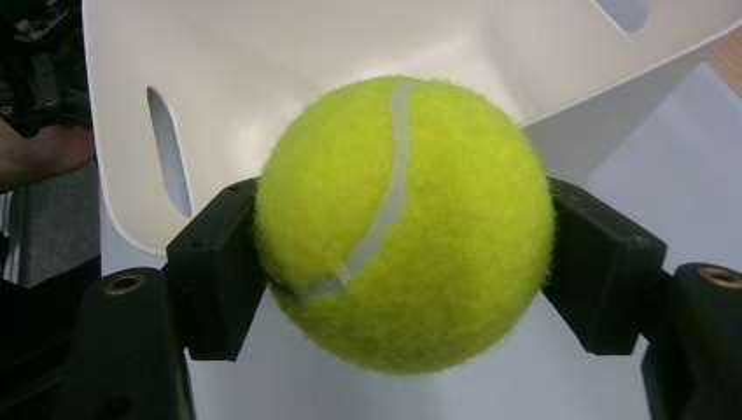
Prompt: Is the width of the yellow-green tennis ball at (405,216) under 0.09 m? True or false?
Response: True

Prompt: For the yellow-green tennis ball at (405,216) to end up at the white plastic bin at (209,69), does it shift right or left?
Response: left

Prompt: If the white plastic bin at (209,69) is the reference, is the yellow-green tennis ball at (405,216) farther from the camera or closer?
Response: closer

